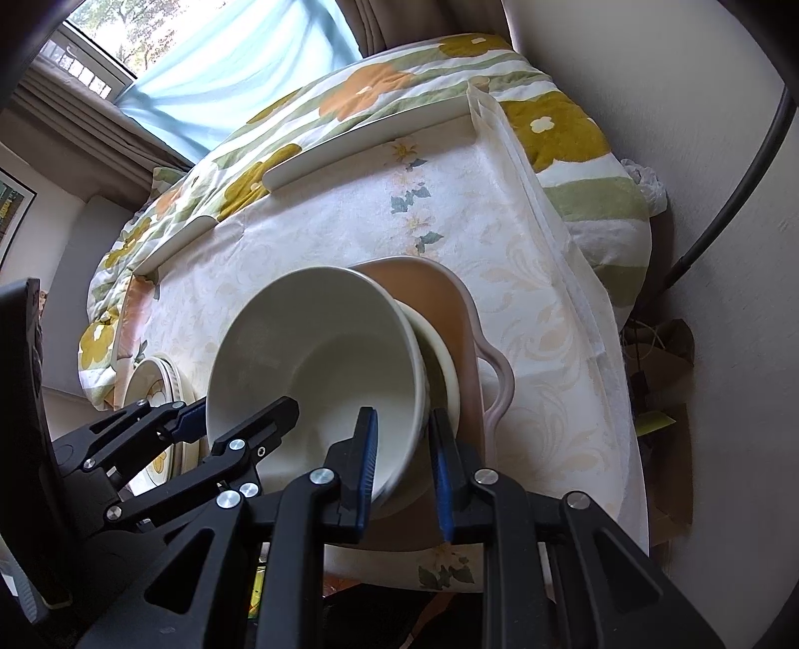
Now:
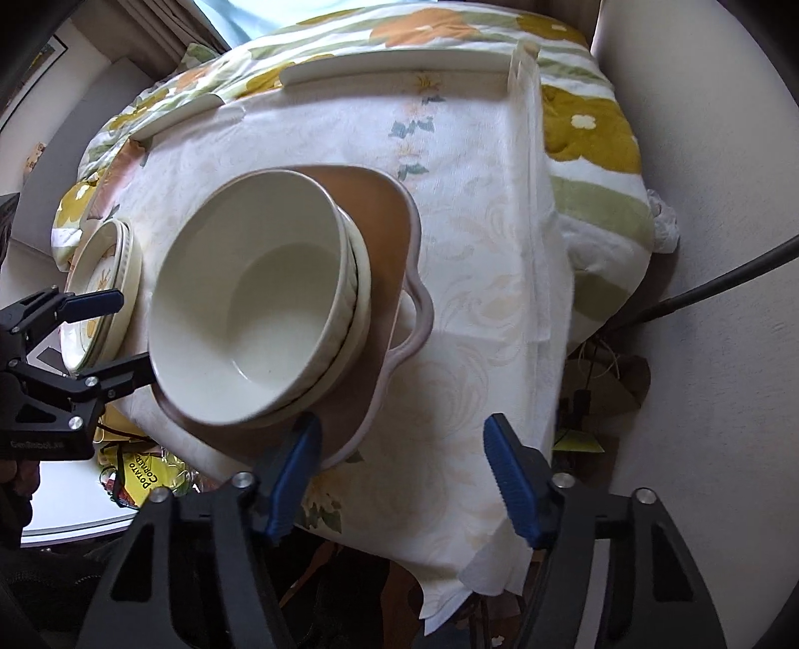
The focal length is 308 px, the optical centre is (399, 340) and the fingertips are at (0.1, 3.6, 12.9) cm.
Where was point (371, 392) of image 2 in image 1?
[482, 452]
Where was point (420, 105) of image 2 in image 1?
[406, 173]
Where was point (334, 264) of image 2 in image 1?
[397, 345]
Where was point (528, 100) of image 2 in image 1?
[501, 135]
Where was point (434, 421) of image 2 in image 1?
[530, 457]
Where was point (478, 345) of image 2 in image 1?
[546, 378]
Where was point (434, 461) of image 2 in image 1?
[540, 490]
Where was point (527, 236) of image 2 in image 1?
[553, 267]
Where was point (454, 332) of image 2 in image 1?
[522, 375]
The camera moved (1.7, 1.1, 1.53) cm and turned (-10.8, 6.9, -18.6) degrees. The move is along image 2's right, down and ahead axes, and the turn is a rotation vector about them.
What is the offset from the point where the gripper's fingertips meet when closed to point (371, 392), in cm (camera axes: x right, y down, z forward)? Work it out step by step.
Match in image 1: (482, 452)
Lens distortion: small
Without the rotation = (482, 452) rotated by (10.8, -6.9, 18.6) degrees = (413, 402)
Disparity in x = 413 - 371 = 42 px
Pixels from centre = 413 - 399 = 14 px
Depth = (focal length * move right - pixels from centre * move ahead) / disparity = (308 * 1.7 - 14 * 1.53) / 42 = (523.6 - 21.42) / 42 = 502.18 / 42 = 12.0 cm
Right of the camera = (x - centre x) * depth / focal length = (371 - 399) * 12.0 / 308 = -1.1 cm
Down from the camera = (y - centre y) * depth / focal length = (392 - 340) * 12.0 / 308 = 2.0 cm
From the fingertips = (right, down, depth) - fingertips = (-1.1, 2.0, 12.0) - (0.1, 3.6, 12.9) = (-1.2, -1.6, -0.9) cm
Would closing now pinch that exact spot? maybe
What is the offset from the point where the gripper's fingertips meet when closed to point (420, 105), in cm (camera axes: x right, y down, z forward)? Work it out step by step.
Match in image 1: (406, 173)
Lens distortion: too large to triangulate
Estimated depth ≈ 20.9 cm
Right of the camera ≈ 1.8 cm
Down from the camera ≈ -20.4 cm
From the fingertips = (right, down, depth) - fingertips = (1.8, -20.4, 20.9) - (0.1, 3.6, 12.9) = (1.7, -24.0, 8.0) cm
Would closing now pinch that exact spot? no
